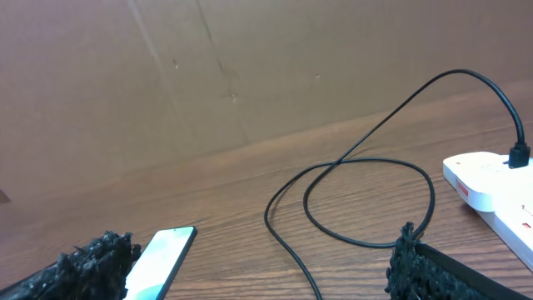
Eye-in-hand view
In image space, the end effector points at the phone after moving down.
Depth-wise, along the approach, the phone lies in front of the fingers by 19cm.
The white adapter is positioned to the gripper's right.
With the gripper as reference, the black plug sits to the right.
